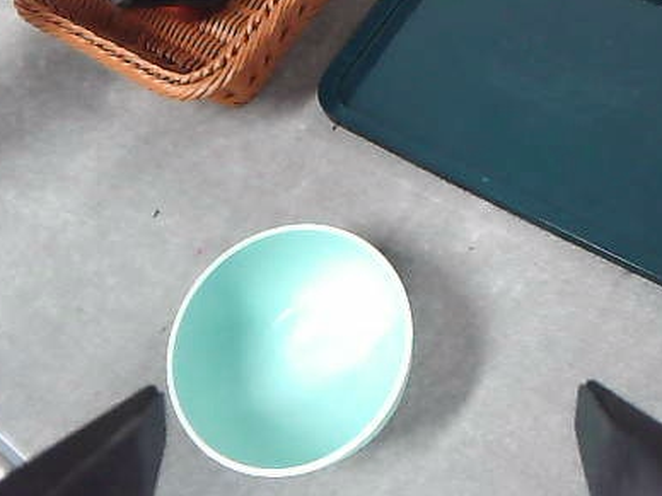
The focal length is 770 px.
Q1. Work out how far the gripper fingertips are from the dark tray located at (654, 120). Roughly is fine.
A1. Distance is 34 cm.

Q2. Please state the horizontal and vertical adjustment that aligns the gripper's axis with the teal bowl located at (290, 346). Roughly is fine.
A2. It's 4 cm left and 14 cm down in the gripper's frame.

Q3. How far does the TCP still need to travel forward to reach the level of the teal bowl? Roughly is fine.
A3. The teal bowl: 26 cm.

